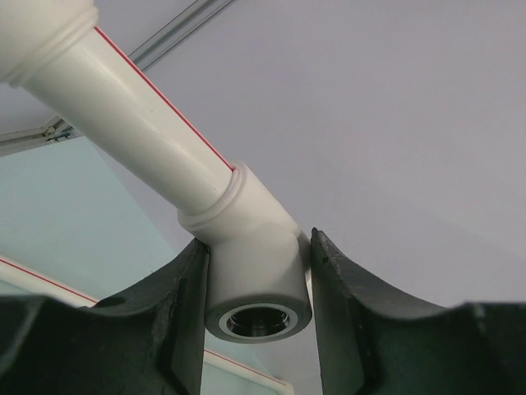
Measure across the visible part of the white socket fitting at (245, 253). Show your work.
Actual size ~ 4.3 cm
Endpoints: (209, 263), (306, 238)
Size in pixels = sqrt((306 - 209)**2 + (263 - 238)**2) = 100 px
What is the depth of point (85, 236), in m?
0.519
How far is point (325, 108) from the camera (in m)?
0.595
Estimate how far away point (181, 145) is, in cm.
10.0
